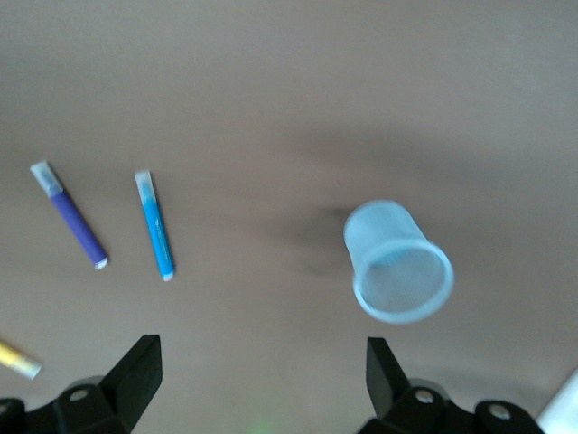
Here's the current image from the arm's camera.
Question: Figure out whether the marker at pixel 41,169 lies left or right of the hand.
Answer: It's left for the marker at pixel 41,169.

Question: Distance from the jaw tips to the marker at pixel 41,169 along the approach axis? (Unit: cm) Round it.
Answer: Close to 22 cm.

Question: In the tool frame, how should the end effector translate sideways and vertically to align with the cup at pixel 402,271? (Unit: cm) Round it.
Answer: The sideways and vertical offset from the gripper's axis to the cup at pixel 402,271 is 14 cm to the right and 3 cm down.

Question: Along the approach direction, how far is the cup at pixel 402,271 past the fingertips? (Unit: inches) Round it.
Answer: I'd say 9 in.

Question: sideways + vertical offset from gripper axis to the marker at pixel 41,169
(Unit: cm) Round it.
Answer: The alignment correction needed for the marker at pixel 41,169 in the gripper's frame is 25 cm to the left and 9 cm up.

